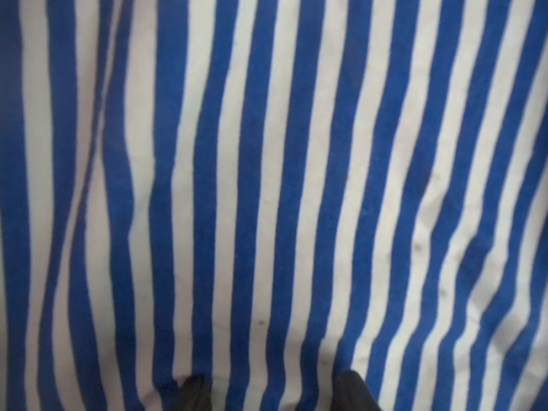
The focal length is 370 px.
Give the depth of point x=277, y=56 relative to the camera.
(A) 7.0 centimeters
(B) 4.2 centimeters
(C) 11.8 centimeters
(A)
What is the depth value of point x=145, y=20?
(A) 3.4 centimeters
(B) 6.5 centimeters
(B)
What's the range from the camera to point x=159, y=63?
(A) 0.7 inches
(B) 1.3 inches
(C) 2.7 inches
(C)
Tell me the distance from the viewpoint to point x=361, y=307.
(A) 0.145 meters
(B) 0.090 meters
(B)
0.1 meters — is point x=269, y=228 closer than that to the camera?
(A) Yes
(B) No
(A)
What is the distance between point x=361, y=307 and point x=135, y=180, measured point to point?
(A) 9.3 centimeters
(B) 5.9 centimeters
(B)
